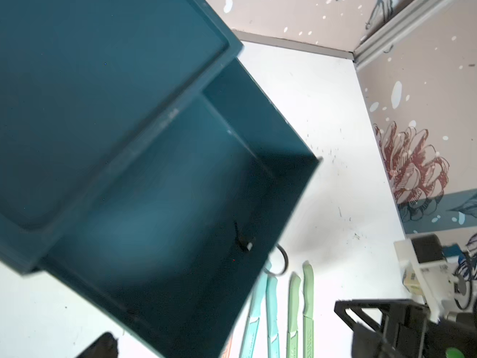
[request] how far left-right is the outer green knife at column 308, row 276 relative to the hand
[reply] Right 14 centimetres
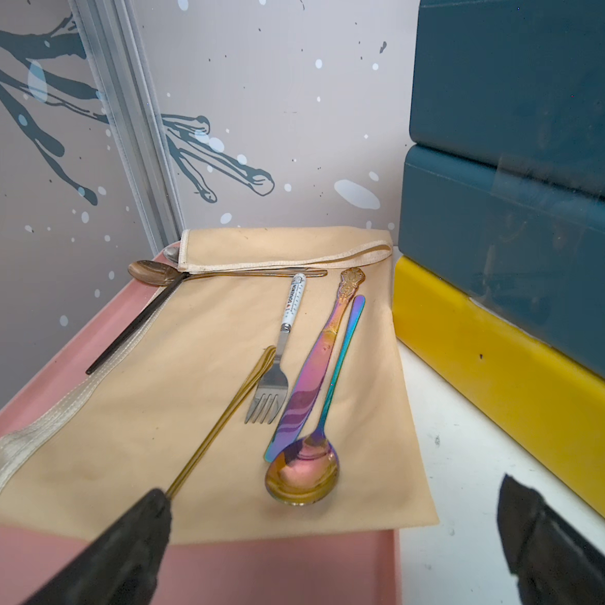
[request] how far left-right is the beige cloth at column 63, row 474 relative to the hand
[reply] Left 16 centimetres
